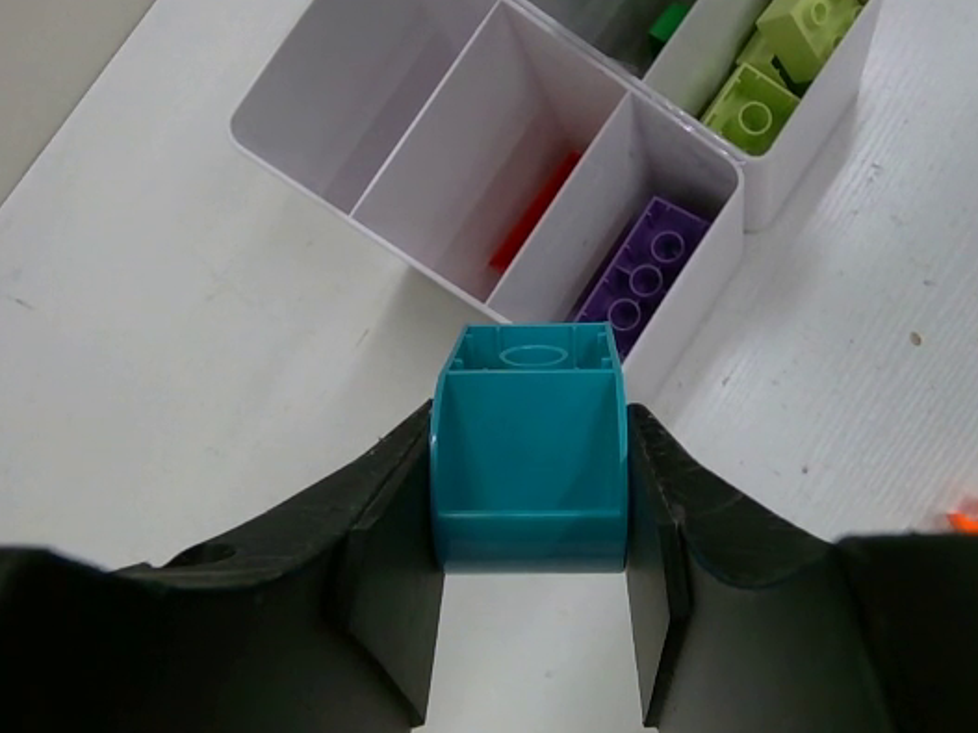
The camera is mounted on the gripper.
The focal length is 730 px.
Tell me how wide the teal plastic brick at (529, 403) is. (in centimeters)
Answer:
3.2 centimeters
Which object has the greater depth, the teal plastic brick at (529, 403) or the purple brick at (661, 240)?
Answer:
The purple brick
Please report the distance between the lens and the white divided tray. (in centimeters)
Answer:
25.0 centimeters
